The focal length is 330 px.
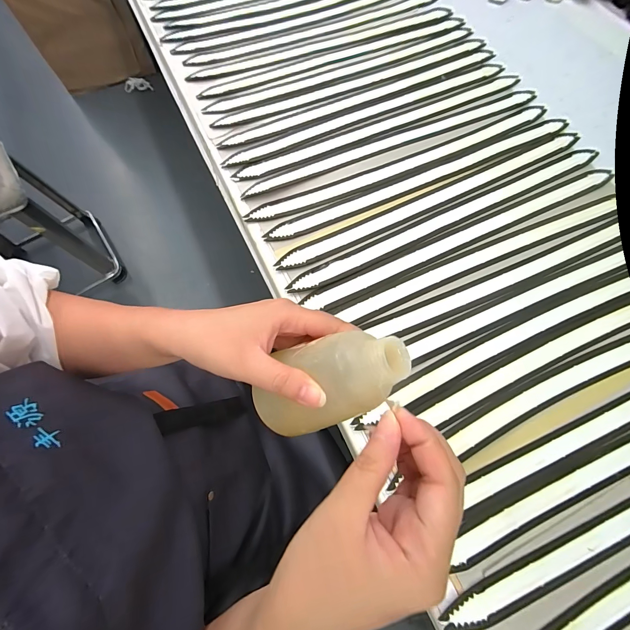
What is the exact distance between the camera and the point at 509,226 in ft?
1.64

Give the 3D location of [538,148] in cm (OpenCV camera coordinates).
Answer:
(37.3, -27.8, 54.5)

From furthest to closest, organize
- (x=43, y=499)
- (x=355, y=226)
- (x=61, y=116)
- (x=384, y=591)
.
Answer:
(x=61, y=116), (x=355, y=226), (x=43, y=499), (x=384, y=591)

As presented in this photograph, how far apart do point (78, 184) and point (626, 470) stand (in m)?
2.24

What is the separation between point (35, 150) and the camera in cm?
164.0

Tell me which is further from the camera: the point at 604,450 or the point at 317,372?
the point at 604,450

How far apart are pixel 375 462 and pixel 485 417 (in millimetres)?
291

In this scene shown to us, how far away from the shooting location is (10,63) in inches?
57.02

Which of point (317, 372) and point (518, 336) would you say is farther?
point (518, 336)

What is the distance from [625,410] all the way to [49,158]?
91.47 inches

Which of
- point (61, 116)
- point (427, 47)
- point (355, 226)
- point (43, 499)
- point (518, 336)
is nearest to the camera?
point (43, 499)

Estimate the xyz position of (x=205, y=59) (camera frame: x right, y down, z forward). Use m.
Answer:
(-0.211, -0.493, 0.629)

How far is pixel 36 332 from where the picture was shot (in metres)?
0.28

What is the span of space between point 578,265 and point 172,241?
5.875ft

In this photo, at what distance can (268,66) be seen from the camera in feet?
2.06

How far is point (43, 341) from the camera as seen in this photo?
28.0cm

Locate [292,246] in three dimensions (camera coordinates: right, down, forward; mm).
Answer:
(-34, -102, 486)

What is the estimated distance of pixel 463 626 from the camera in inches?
12.70

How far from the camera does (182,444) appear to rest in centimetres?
35.5

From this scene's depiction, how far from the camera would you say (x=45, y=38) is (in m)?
1.35

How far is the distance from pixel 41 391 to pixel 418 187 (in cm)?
53.7

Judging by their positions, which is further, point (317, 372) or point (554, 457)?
point (554, 457)

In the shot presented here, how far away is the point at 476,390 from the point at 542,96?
564 mm
